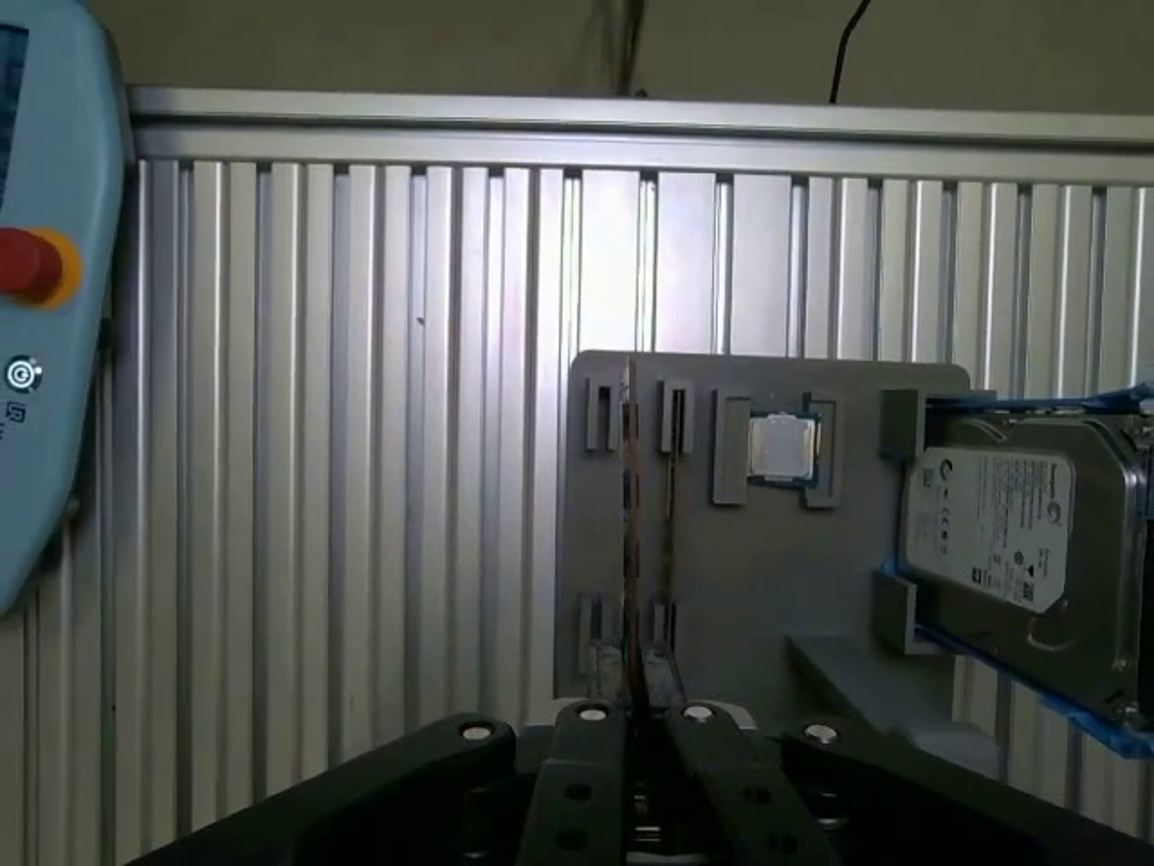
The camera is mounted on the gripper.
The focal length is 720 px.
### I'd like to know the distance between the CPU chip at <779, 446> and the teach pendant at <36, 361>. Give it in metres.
Roughly 0.354 m.

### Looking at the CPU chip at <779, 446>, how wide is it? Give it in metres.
About 0.032 m across.

